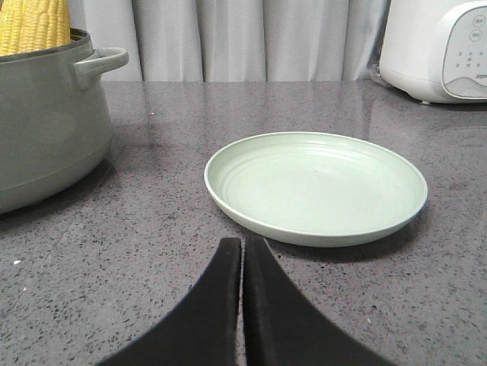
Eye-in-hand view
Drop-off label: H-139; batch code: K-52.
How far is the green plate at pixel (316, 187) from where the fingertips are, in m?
0.256 metres.
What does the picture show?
It shows a speckled counter with an empty pale green plate, a grey pot with corn in it, and part of a white appliance behind, seen past a dark gripper.
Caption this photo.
A pale green plate sits on a speckled countertop near a grey pot holding corn.
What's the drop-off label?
H-139
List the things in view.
A pale green plate, a grey pot, yellow corn, a white appliance, a speckled countertop, white panels behind and a dark gripper.
